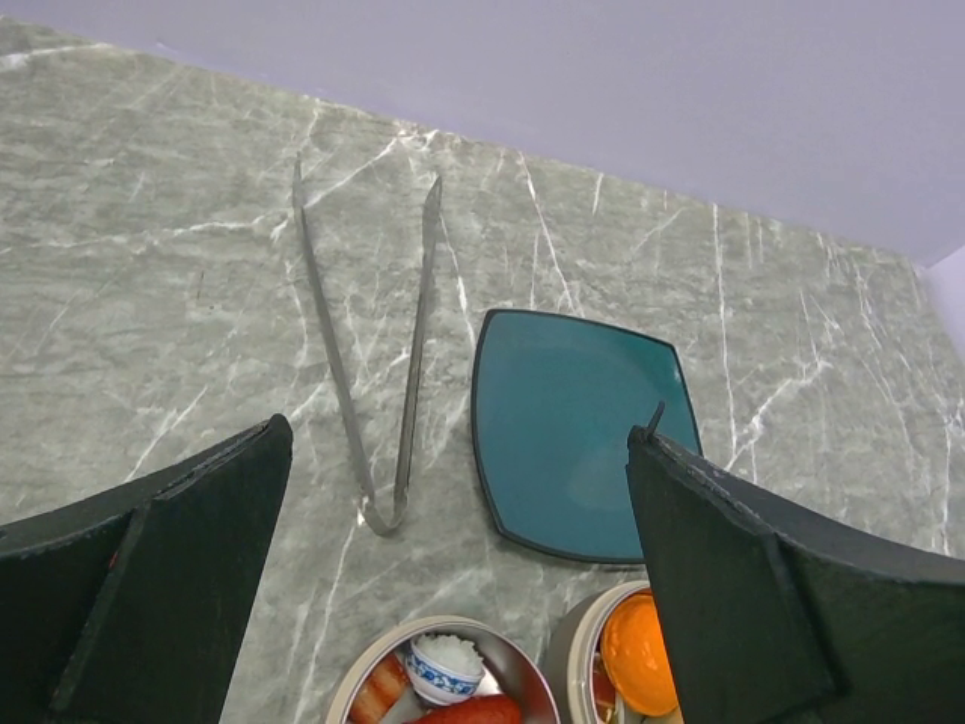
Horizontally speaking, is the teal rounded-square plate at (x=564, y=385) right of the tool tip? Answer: Yes.
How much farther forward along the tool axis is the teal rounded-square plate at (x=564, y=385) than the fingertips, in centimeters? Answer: 18.7 cm.
